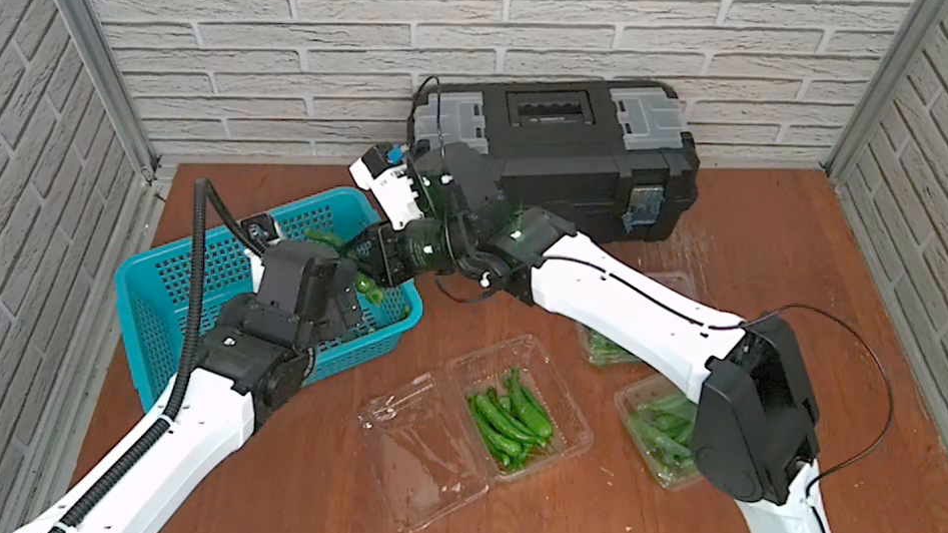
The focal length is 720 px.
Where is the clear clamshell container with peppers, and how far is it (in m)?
(449, 433), 0.960 m
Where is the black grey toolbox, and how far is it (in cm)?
(621, 154), 100.9 cm
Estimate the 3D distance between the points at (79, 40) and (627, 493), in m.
0.974
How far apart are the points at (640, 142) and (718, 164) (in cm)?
31.6
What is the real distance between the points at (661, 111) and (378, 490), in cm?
65.6
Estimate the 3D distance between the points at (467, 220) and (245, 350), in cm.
23.3
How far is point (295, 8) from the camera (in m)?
1.055
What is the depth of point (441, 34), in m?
1.088
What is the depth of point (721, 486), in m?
0.574
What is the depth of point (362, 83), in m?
1.156
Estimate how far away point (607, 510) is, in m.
0.874
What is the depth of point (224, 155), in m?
1.260
